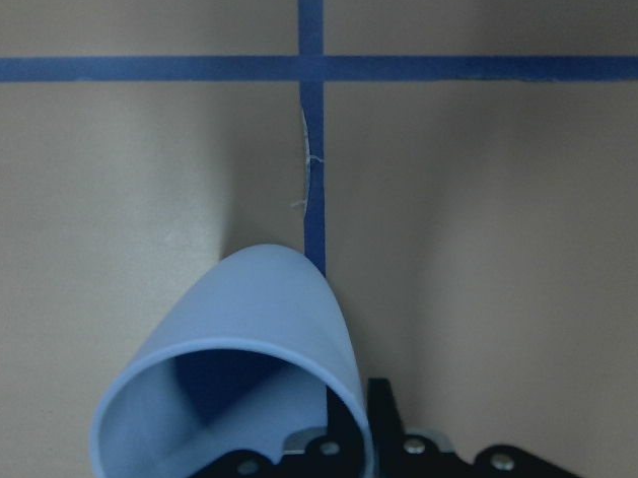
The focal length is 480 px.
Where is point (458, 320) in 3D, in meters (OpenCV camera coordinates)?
(0.071, 0.041, 0.240)

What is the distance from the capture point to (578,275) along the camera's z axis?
0.227 metres

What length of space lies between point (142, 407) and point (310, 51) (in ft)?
0.485

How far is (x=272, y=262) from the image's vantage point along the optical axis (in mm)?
194

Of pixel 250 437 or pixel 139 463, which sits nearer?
pixel 139 463

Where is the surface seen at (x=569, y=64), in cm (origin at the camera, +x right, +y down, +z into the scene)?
(10.1, -7.0, 18.9)

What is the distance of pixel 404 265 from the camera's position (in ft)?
0.751

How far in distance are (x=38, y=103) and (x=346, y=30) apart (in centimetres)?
13.6

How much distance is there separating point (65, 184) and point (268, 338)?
0.483ft

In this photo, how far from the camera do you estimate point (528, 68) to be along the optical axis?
190 mm

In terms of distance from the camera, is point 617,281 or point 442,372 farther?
point 442,372

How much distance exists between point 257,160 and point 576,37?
0.459 ft

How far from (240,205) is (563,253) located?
15.4 cm

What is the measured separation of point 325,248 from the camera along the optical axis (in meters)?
0.229

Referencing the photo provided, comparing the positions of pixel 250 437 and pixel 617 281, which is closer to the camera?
pixel 250 437

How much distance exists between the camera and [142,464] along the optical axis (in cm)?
15.3

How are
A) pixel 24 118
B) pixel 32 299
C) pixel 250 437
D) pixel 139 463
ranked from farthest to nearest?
pixel 32 299 > pixel 24 118 > pixel 250 437 > pixel 139 463

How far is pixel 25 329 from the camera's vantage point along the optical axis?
10.04 inches

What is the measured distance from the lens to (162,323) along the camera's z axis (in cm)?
15.4

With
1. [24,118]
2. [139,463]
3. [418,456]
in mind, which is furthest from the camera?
[24,118]

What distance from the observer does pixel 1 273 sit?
0.242m

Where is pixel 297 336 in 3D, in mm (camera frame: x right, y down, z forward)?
(-6, 28, 138)

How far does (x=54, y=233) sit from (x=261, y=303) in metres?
0.138
